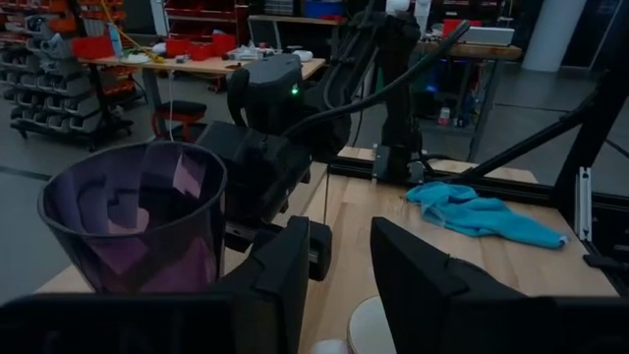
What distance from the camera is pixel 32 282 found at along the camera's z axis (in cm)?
157.2

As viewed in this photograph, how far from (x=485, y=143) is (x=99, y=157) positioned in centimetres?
335.6

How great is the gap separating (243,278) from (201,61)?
9.474 ft

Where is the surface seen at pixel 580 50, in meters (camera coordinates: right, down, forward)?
(4.343, -2.128, 5.190)

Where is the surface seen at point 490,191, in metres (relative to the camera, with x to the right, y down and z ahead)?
(0.420, 0.028, 0.763)

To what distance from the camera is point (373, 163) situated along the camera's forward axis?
2.851 ft

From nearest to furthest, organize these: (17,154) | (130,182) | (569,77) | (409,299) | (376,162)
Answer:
(409,299), (130,182), (376,162), (17,154), (569,77)

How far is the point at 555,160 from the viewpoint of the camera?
2.727 m

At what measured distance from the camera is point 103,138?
3069mm

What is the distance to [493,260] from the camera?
58.6 centimetres

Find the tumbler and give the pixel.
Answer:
(138, 226)

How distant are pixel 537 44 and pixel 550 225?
233.07 inches

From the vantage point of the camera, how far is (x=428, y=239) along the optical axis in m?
0.629

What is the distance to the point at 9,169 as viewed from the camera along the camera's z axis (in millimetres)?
2541

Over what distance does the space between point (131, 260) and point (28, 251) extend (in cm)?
223.6

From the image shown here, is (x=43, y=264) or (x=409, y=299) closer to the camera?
(x=409, y=299)

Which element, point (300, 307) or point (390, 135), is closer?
point (300, 307)

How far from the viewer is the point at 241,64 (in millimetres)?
2518
